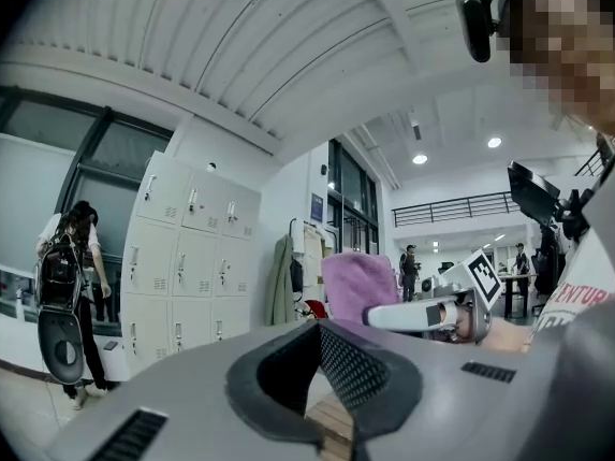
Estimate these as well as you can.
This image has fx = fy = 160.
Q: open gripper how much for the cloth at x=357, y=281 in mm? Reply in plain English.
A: That'd be about 59mm.
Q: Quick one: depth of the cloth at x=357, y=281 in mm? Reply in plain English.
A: About 158mm.
